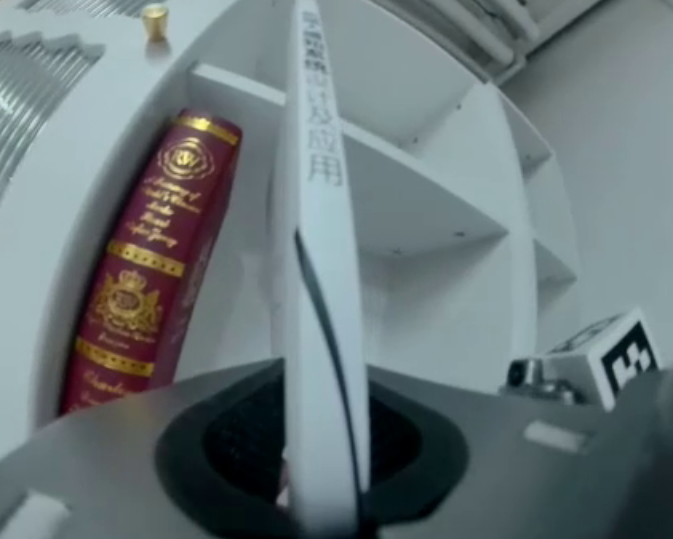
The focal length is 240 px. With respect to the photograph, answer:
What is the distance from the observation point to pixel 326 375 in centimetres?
7.6

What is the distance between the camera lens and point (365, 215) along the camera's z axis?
319mm

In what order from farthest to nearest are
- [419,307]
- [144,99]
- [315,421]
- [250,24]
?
[419,307] → [250,24] → [144,99] → [315,421]

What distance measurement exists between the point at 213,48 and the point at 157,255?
189mm

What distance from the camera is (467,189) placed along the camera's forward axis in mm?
365

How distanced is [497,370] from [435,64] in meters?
0.49

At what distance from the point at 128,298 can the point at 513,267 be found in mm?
372

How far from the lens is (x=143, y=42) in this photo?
9.2 cm

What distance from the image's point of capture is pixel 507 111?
1.273 feet

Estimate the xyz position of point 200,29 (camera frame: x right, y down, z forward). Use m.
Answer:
(-0.098, -0.183, 0.113)

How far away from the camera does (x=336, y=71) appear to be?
380mm

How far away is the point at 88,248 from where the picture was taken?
0.09 m

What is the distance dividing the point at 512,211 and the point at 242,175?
14.00 inches

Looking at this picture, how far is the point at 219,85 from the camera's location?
0.14 m

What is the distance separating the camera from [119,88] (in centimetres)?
8.7

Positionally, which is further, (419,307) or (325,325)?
(419,307)

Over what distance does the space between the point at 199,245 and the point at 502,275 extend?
33.2cm

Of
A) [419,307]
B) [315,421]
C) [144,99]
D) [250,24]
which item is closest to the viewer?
[315,421]

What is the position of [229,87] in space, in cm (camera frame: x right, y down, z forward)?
(-7.8, -13.8, 14.1)

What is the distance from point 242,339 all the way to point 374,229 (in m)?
0.26

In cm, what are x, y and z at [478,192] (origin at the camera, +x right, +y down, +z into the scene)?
(22.4, -11.3, 34.5)

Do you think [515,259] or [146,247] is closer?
[146,247]

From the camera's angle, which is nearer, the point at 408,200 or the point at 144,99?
the point at 144,99
